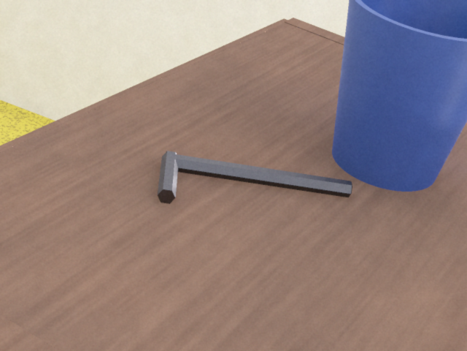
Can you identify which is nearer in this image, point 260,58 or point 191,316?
point 191,316

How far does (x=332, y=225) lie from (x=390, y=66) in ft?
0.224

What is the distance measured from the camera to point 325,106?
1.462 ft

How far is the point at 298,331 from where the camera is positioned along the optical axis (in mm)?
288

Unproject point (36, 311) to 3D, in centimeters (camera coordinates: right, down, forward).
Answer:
(-6.2, 4.3, 27.3)

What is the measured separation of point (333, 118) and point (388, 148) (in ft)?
0.230

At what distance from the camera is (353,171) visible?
385 mm

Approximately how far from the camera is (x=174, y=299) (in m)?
0.290

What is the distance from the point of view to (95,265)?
0.977 ft

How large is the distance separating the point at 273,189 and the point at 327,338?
0.092 m

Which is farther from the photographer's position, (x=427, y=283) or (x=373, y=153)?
(x=373, y=153)

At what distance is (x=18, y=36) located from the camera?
3304mm

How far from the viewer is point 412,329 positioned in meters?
0.300

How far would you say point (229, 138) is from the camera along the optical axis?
0.396 meters

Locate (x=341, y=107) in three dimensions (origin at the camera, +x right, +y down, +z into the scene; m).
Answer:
(0.047, -0.030, 0.382)

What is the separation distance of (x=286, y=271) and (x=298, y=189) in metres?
0.060

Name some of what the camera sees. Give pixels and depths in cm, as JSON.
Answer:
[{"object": "hex key", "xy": [242, 175], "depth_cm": 36.1}]

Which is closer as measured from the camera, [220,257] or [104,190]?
[220,257]
